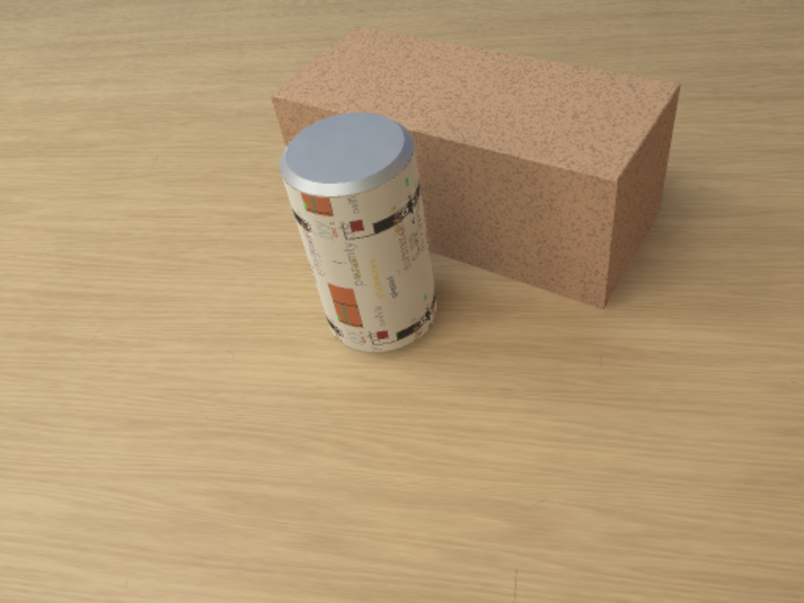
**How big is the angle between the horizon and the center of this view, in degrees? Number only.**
46

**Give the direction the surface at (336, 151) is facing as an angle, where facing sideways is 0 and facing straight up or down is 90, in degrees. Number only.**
90

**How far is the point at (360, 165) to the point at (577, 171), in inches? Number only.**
4.3

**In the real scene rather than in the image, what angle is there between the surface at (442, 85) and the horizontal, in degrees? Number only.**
0

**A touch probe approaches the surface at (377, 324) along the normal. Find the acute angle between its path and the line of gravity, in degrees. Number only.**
90

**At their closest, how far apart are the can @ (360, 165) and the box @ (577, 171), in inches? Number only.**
1.0

